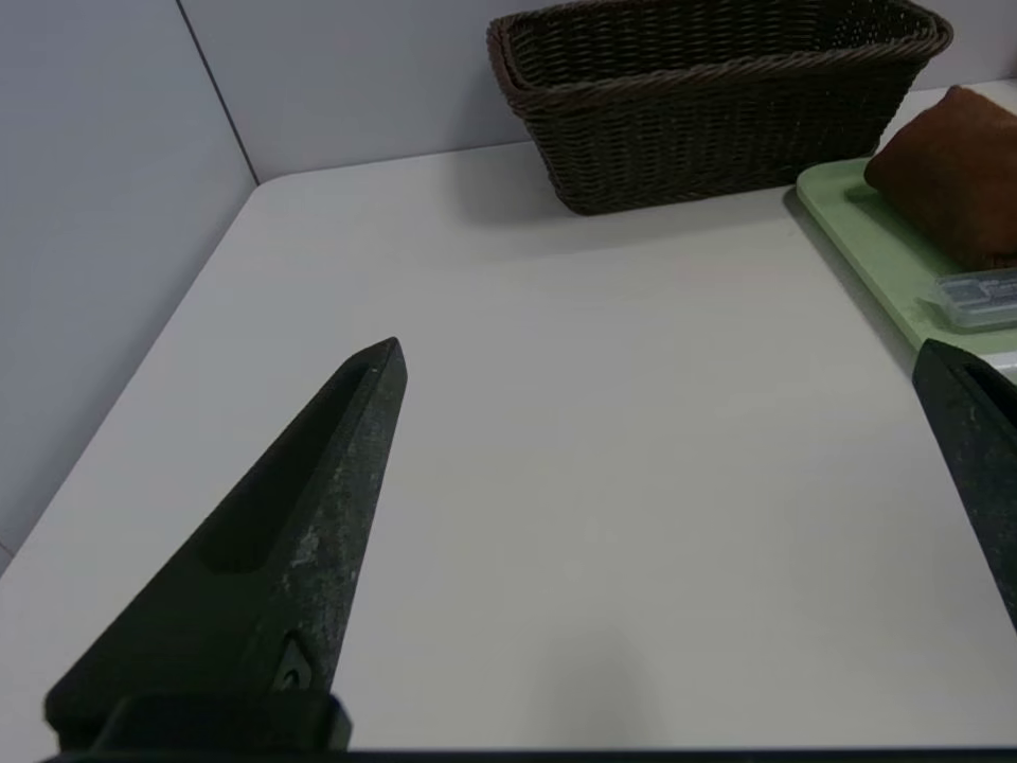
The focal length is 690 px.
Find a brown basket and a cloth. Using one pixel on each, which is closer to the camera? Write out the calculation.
Brown basket: pixel (683, 99), depth ≈ 41.9 cm
Cloth: pixel (984, 178), depth ≈ 36.7 cm
Comparison: 36.7 < 41.9
Answer: cloth
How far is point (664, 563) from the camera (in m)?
0.266
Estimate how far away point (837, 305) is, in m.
0.381
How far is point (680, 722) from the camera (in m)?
0.220
